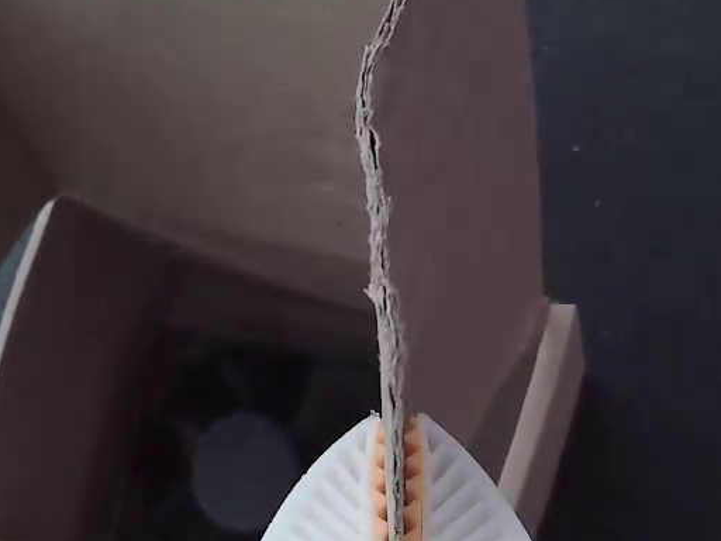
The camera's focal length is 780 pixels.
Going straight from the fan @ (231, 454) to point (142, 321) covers 0.07m.
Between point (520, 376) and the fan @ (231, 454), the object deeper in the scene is the fan @ (231, 454).
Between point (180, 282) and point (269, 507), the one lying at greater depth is point (180, 282).
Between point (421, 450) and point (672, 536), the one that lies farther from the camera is point (672, 536).
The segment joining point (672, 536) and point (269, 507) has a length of 0.14m.
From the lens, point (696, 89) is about 0.28m away.
